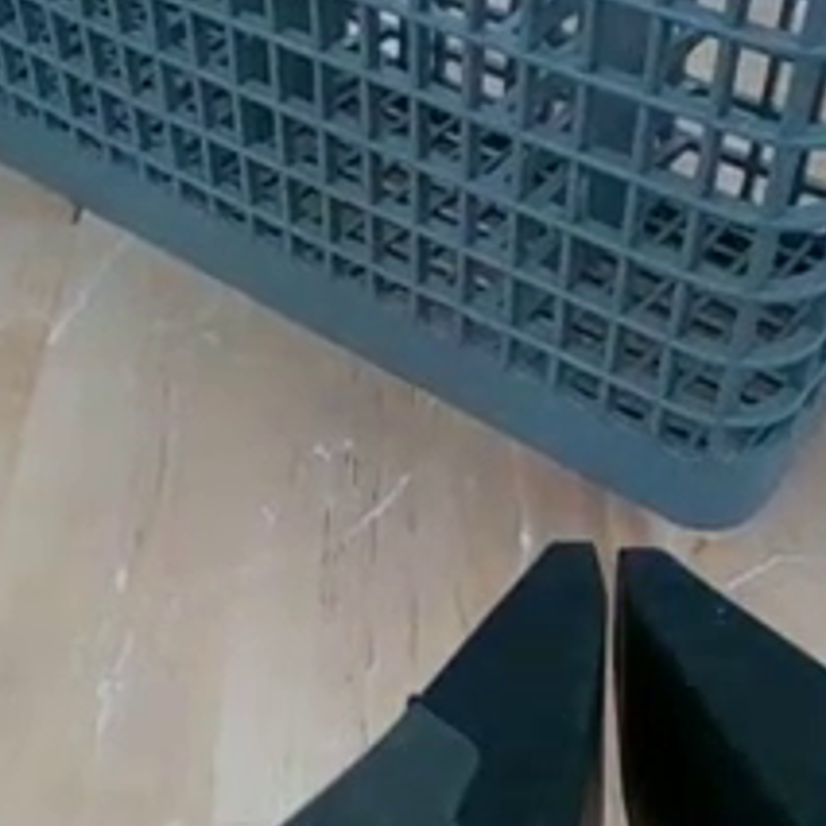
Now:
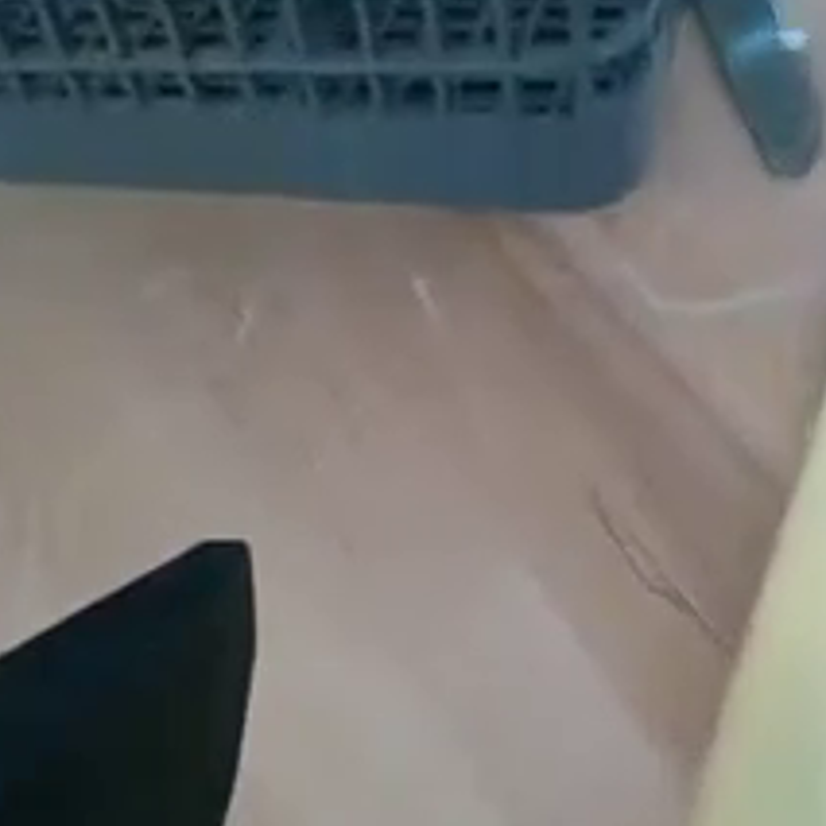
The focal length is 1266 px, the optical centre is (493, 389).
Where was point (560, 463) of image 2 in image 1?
hidden
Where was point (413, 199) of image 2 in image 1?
[554, 457]
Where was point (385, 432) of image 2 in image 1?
[437, 656]
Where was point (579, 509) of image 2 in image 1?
hidden
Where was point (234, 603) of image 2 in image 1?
on the gripper
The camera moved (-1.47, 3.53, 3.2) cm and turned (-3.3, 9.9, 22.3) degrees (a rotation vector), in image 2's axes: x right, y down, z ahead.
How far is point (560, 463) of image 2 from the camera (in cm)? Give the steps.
Same point in image 1: hidden, so can't triangulate
Depth by eye ≈ 17.9 cm
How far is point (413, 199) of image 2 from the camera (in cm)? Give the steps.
Same point in image 1: (554, 457)
Lens distortion: small
Corrected for the turn = (554, 457) rotated by (3.3, -9.9, -22.3) degrees = (347, 400)
Shift in y = 400 − 199 = 201 px
Pixels from centre = 400 − 389 = 11 px
Depth = (focal length × move down − pixels from centre × move ahead) ÷ shift = (1266 × 3.53 − 11 × 3.2) ÷ 201 = (4468.98 − 35.2) ÷ 201 = 4433.78 ÷ 201 = 22.1 cm
